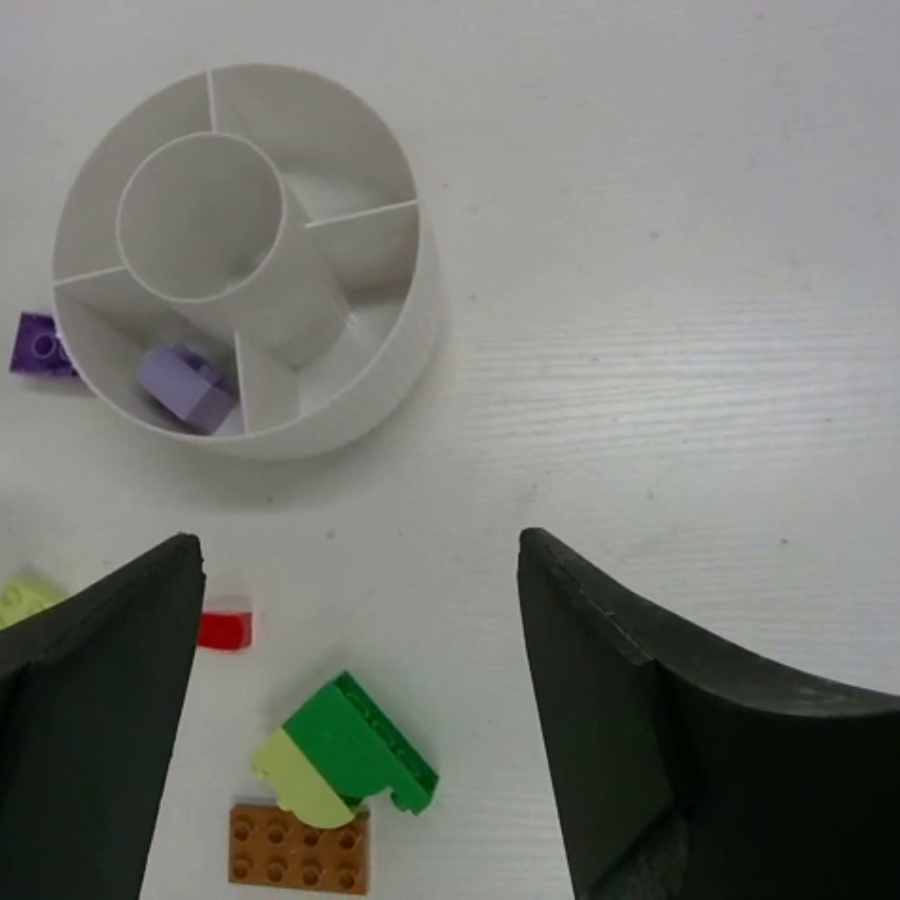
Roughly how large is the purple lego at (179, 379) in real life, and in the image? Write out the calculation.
Physical size ~ 4.3 cm
Edge pixels: (149, 352), (224, 419)
Apparent size = sqrt((224 - 149)**2 + (419 - 352)**2) = 101 px
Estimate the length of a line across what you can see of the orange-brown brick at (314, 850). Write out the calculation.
Physical size ~ 6.3 cm
Edge pixels: (229, 842), (367, 856)
Apparent size = sqrt((367 - 229)**2 + (856 - 842)**2) = 139 px
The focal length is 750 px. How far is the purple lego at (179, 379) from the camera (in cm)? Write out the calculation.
Distance = focal length * physical size / apparent size = 750 * 4.3 / 101 = 31.9 cm
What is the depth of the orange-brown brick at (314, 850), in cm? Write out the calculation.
Distance = focal length * physical size / apparent size = 750 * 6.3 / 139 = 34.0 cm
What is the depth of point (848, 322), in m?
0.323
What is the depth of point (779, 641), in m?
0.311
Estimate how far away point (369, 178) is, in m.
0.309
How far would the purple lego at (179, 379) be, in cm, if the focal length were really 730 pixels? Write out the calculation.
Distance = focal length * physical size / apparent size = 730 * 4.3 / 101 = 31.1 cm
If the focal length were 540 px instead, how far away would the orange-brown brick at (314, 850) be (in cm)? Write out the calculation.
Distance = focal length * physical size / apparent size = 540 * 6.3 / 139 = 24.5 cm
